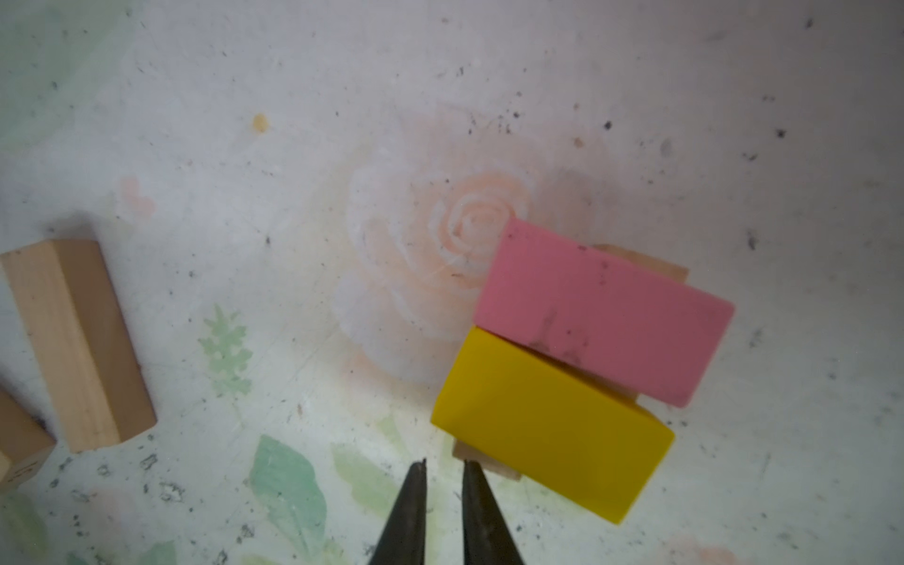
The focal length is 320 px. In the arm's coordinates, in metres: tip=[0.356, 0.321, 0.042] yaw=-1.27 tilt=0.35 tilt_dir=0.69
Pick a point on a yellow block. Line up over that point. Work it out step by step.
Yellow block: pixel (516, 403)
Going straight down, the gripper lands at: (449, 428)
Error right in the image ≈ 0.021 m
Error up in the image ≈ 0.025 m
Image right, in the arm's axes = (cos(yaw), sin(yaw)) = (cos(-1.27), sin(-1.27)) = (0.296, -0.955)
Image up, in the arm's axes = (-sin(yaw), cos(yaw)) = (0.955, 0.296)
Move = error right × image right + error up × image up = 0.021 × (0.296, -0.955) + 0.025 × (0.955, 0.296) = (0.030, -0.013) m
New position = tip + move = (0.356, 0.321) + (0.030, -0.013) = (0.386, 0.308) m
Distance to move = √(0.030² + (-0.013)²) = 0.033 m
Lined up to begin with (within 0.02 m)? 0.033 ≥ 0.02, so no
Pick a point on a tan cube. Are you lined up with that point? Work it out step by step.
Tan cube: pixel (73, 359)
Going straight down, the gripper lands at: (449, 428)
Error right in the image ≈ -0.141 m
Error up in the image ≈ 0.026 m
Image right, in the arm's axes = (cos(yaw), sin(yaw)) = (cos(-1.27), sin(-1.27)) = (0.296, -0.955)
Image up, in the arm's axes = (-sin(yaw), cos(yaw)) = (0.955, 0.296)
Move = error right × image right + error up × image up = -0.141 × (0.296, -0.955) + 0.026 × (0.955, 0.296) = (-0.017, 0.142) m
New position = tip + move = (0.356, 0.321) + (-0.017, 0.142) = (0.339, 0.463) m
Distance to move = √((-0.017)² + 0.142²) = 0.143 m
Lined up (within 0.02 m)? 0.143 ≥ 0.02, so no
